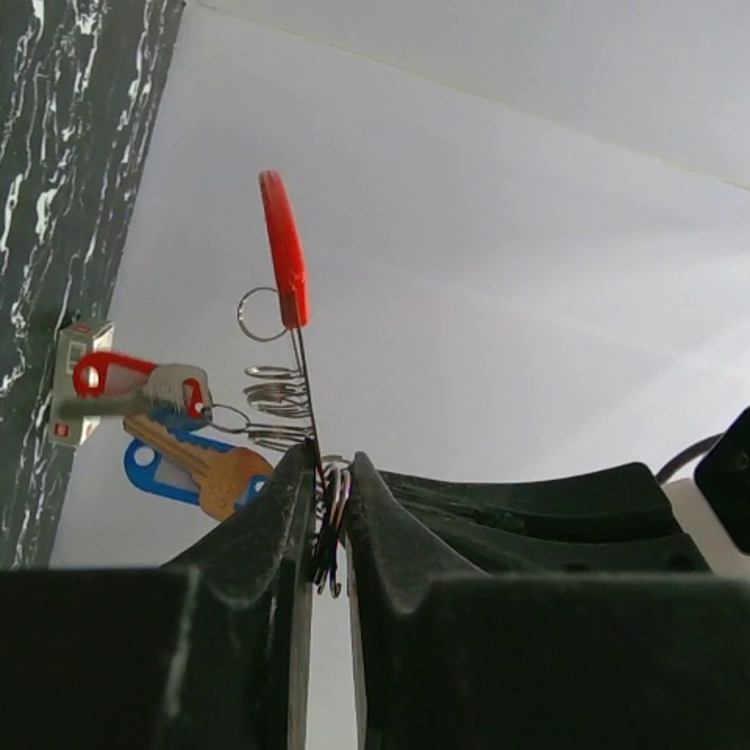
Query: Give the along-axis distance from the fingertip plane to the red grip near (x=280, y=222). Answer in cm. A rough figure will do. Answer in JSON.
Result: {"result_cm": 3}
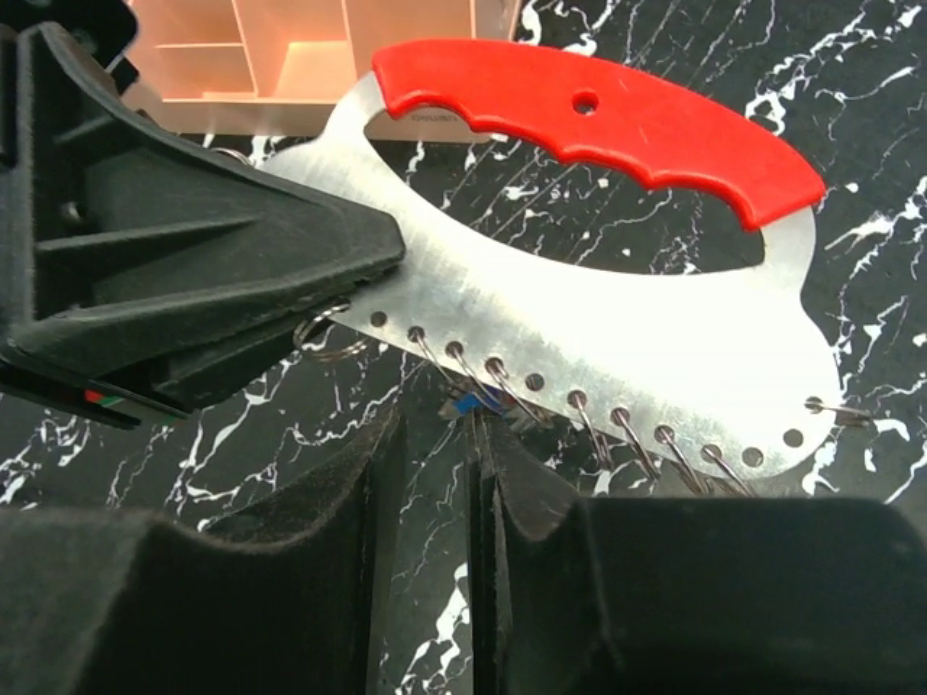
Query: Give the along-axis distance from the fingertip plane to the red grip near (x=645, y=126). Answer in cm. A rough figure will do. Answer in JSON.
Result: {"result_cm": 5}
